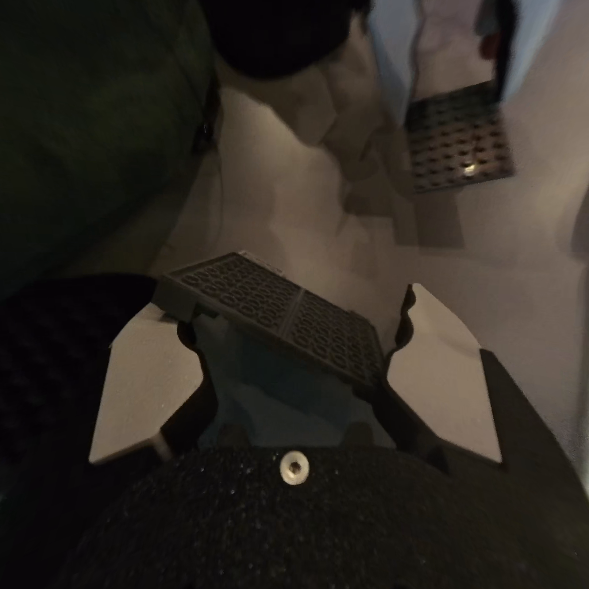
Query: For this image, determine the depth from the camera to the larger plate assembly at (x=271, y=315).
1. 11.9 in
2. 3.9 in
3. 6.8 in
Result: 2. 3.9 in
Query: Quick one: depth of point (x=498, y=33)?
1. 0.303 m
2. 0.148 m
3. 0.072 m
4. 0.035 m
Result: 2. 0.148 m
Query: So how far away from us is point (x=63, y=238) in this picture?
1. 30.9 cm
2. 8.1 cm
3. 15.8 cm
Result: 3. 15.8 cm
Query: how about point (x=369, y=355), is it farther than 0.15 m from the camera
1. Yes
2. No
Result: 2. No
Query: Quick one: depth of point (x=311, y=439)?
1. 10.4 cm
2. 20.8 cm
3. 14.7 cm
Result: 3. 14.7 cm
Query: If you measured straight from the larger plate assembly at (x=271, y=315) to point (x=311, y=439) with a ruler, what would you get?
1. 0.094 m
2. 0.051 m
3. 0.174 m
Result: 1. 0.094 m
